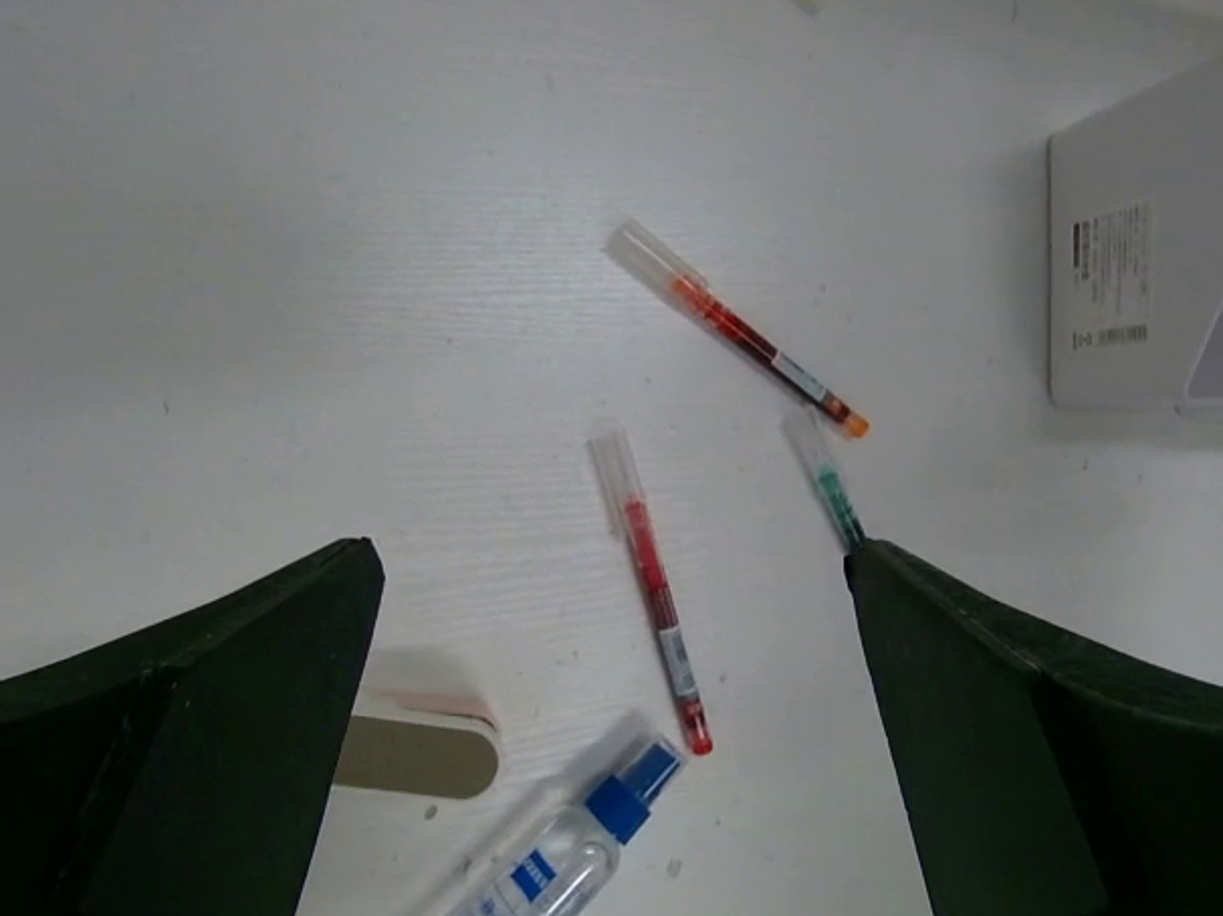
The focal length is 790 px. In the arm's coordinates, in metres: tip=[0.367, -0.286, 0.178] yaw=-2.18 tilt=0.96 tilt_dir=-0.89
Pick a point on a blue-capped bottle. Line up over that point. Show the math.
Blue-capped bottle: pixel (547, 880)
Where the gripper would land: (471, 519)
Error right in the image ≈ 0.023 m
Error up in the image ≈ -0.131 m
Image right, in the arm's axes = (cos(yaw), sin(yaw)) = (cos(-2.18), sin(-2.18)) = (-0.572, -0.820)
Image up, in the arm's axes = (-sin(yaw), cos(yaw)) = (0.820, -0.572)
Move = error right × image right + error up × image up = 0.023 × (-0.572, -0.820) + (-0.131) × (0.820, -0.572) = (-0.121, 0.056) m
Goal = tip + move = (0.367, -0.286) + (-0.121, 0.056) = (0.246, -0.230) m
Distance to move = √((-0.121)² + 0.056²) = 0.133 m
Lined up to begin with (within 0.02 m)? 0.133 ≥ 0.02, so no
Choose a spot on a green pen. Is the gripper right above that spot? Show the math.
Green pen: pixel (804, 432)
Where the gripper would land: (471, 519)
Error right in the image ≈ 0.146 m
Error up in the image ≈ 0.036 m
Image right, in the arm's axes = (cos(yaw), sin(yaw)) = (cos(-2.18), sin(-2.18)) = (-0.572, -0.820)
Image up, in the arm's axes = (-sin(yaw), cos(yaw)) = (0.820, -0.572)
Move = error right × image right + error up × image up = 0.146 × (-0.572, -0.820) + 0.036 × (0.820, -0.572) = (-0.054, -0.140) m
Goal = tip + move = (0.367, -0.286) + (-0.054, -0.140) = (0.313, -0.426) m
Distance to move = √((-0.054)² + (-0.140)²) = 0.150 m
Lined up (within 0.02 m)? 0.150 ≥ 0.02, so no
